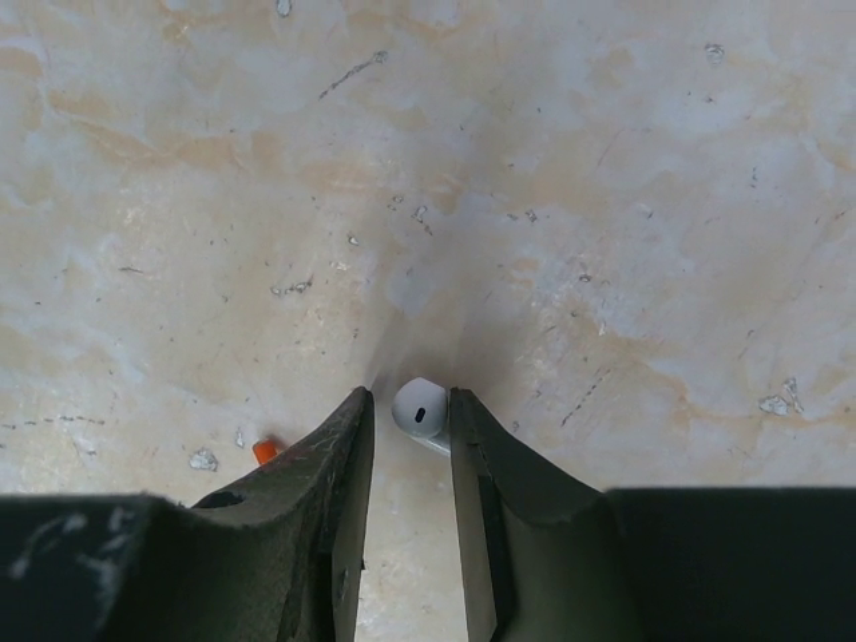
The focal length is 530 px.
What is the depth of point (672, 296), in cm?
13.9
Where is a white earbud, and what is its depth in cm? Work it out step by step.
Position in the image: (420, 401)
Endpoints: (408, 433), (432, 384)
Size in the image = sqrt((432 - 408)**2 + (433 - 384)**2) = 55 px
True size ~ 1.5 cm
Depth = focal length * true size / size in the image = 530 * 1.5 / 55 = 14.5 cm
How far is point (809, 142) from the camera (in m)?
0.126
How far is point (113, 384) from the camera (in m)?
0.155
